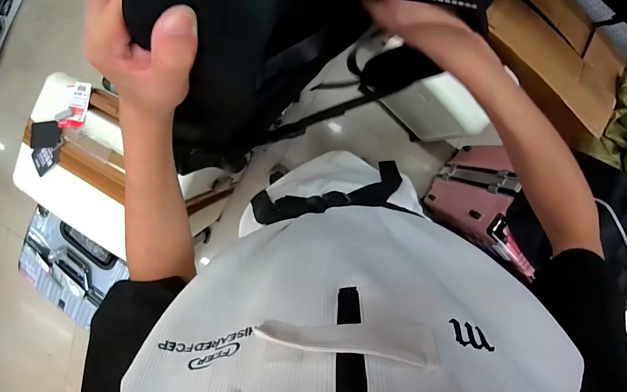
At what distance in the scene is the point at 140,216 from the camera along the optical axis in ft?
0.949

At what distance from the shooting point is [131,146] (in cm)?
24.3

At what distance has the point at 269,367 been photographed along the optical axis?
20.0cm

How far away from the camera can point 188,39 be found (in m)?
0.150

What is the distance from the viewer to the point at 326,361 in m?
0.196

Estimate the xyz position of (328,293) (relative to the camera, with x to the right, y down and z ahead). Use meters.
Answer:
(0.012, 0.073, 0.266)

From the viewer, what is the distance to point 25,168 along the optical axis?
71.6 cm

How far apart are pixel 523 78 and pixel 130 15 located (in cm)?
110.6

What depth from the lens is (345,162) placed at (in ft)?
2.094

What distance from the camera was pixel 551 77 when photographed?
88.8 centimetres

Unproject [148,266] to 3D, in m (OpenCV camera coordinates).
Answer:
(-0.160, 0.065, 0.322)

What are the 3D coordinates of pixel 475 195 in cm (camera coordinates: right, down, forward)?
(49.4, -1.4, 103.3)

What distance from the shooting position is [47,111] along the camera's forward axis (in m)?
0.683
